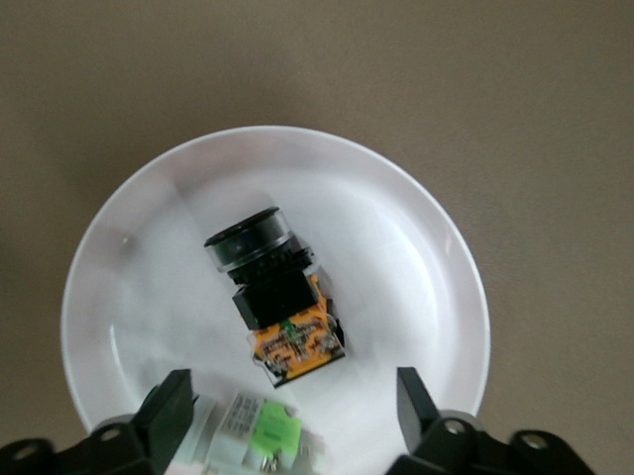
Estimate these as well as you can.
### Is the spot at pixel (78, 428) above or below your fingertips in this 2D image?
below

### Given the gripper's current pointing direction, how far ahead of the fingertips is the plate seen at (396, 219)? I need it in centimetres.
1.1 cm

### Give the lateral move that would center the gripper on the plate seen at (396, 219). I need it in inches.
right 1.8 in

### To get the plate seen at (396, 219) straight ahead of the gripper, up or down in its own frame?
up

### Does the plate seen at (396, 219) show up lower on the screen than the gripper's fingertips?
no

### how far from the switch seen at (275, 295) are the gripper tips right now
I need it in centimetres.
4.0 cm

